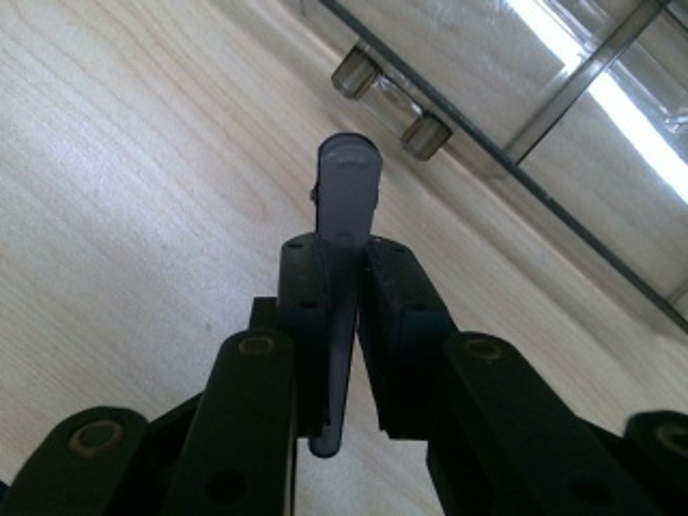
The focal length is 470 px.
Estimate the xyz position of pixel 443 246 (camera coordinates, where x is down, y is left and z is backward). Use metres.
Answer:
(-0.004, -0.031, -0.150)

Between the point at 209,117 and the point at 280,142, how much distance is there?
0.02 m

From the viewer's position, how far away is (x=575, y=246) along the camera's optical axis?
0.15 meters

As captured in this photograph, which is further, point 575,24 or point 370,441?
point 370,441

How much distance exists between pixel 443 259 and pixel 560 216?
0.116ft

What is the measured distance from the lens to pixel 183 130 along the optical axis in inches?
5.50

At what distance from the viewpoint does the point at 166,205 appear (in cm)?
14.3

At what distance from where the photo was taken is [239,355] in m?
0.07

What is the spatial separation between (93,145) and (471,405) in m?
0.13

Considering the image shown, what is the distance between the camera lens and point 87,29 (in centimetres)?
13.3

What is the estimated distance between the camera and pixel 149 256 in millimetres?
146

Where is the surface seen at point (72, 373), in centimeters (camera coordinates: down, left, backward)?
(3.9, 9.2, -15.0)

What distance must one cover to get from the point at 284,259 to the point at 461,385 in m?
0.04

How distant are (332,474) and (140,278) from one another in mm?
93

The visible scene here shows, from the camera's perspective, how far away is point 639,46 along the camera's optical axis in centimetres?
14.2

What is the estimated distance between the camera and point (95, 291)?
0.15m

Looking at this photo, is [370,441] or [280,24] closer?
[280,24]

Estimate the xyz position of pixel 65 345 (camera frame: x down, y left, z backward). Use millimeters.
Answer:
(29, 93, -148)

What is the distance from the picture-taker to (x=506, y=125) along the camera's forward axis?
0.473 ft
